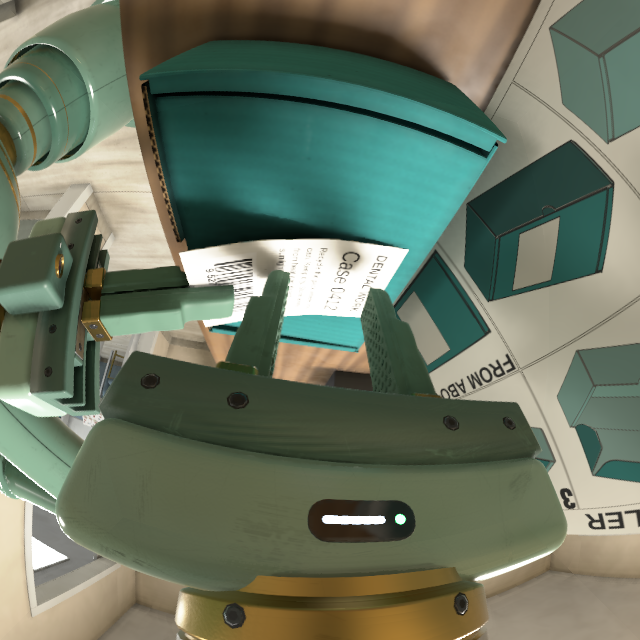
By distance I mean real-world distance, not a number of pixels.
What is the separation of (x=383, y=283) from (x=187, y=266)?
0.111m

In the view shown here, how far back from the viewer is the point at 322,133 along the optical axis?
0.095 m

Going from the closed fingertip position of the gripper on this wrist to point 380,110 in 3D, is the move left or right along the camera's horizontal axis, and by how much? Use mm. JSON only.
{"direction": "right", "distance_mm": 17}

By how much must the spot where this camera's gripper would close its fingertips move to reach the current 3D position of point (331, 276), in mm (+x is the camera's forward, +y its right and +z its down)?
(13, 3, -12)

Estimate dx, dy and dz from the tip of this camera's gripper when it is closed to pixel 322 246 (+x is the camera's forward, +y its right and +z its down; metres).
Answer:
(-0.010, -0.002, -0.024)

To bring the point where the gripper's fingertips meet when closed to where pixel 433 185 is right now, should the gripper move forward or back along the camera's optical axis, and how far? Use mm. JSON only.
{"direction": "back", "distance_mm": 44}

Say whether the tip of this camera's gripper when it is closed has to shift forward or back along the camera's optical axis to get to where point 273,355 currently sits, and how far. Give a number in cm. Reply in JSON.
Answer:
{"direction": "back", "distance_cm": 5.5}

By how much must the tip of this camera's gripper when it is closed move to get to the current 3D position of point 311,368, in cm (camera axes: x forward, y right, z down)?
(41.8, -2.0, 10.8)

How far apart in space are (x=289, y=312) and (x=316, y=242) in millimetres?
70

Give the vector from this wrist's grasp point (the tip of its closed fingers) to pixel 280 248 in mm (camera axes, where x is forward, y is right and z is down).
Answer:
(-14, -23, -22)

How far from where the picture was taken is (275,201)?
127mm

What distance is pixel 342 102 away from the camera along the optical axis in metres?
0.081

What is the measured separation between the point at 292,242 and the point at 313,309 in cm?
7.0

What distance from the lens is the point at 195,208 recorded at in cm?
13.3

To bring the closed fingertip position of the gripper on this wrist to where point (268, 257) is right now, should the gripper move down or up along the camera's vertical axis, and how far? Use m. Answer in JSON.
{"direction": "up", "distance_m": 0.018}

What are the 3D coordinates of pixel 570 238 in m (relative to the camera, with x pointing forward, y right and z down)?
(0.113, 0.136, -0.044)

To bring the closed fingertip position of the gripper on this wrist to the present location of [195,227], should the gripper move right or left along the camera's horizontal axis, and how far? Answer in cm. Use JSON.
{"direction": "left", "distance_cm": 7.2}

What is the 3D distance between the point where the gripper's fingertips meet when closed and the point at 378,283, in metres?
0.039

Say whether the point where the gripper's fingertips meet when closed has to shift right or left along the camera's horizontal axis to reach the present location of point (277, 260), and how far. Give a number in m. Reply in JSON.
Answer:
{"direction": "left", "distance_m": 0.025}

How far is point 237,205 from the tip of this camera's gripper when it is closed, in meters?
0.065
